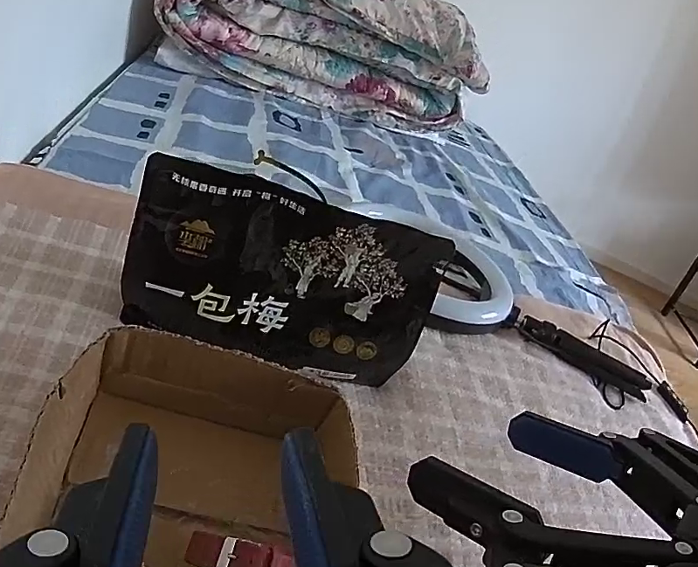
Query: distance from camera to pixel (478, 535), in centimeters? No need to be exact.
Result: ~15 centimeters
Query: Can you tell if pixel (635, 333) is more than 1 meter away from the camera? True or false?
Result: false
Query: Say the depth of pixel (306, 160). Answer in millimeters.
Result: ~840 millimeters
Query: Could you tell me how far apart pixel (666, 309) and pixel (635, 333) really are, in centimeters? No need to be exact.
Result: ~149 centimeters
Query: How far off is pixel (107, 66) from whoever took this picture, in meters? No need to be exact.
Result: ~0.88 meters
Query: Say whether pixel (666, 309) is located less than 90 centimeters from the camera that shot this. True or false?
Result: false
